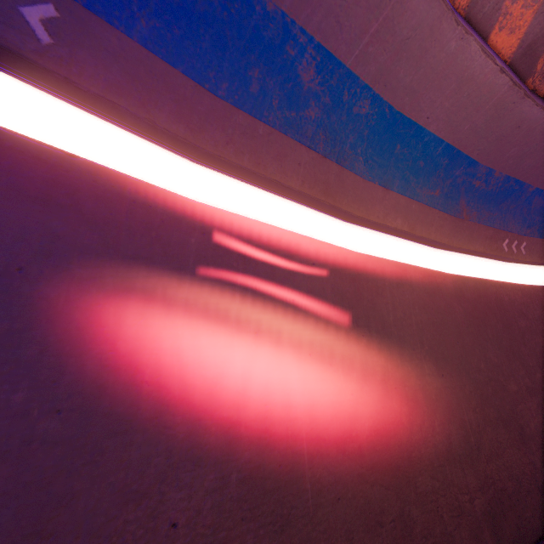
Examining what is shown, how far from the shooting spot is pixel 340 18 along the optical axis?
4.46 meters

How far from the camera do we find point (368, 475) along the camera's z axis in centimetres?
445

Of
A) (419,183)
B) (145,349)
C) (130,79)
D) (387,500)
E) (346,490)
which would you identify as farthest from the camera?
(419,183)

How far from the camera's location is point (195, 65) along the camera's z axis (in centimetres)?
399

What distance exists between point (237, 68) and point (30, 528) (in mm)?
5876

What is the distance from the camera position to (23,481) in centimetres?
222

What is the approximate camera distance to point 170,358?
10.7ft

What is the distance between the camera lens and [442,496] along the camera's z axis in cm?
516

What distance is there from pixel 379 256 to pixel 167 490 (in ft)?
21.6

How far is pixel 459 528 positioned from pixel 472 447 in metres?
1.61

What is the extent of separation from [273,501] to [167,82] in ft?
18.9

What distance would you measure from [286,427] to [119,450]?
2.14 m

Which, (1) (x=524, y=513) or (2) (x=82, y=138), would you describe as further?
(1) (x=524, y=513)

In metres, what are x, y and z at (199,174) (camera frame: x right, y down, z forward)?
(-1.25, -1.68, 4.69)

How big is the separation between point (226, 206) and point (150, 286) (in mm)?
2211

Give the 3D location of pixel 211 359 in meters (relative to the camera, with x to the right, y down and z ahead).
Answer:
(-0.80, 1.15, 3.56)

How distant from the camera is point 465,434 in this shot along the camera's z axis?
6.08m

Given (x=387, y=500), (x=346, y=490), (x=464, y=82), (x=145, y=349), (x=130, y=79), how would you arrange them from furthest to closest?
(x=464, y=82), (x=387, y=500), (x=346, y=490), (x=130, y=79), (x=145, y=349)

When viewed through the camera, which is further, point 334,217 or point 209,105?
point 334,217

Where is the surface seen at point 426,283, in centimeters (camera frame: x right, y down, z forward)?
(414, 31, 729)

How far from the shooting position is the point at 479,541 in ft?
17.2

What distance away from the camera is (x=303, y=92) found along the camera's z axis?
4992 millimetres

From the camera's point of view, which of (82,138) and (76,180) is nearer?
(76,180)
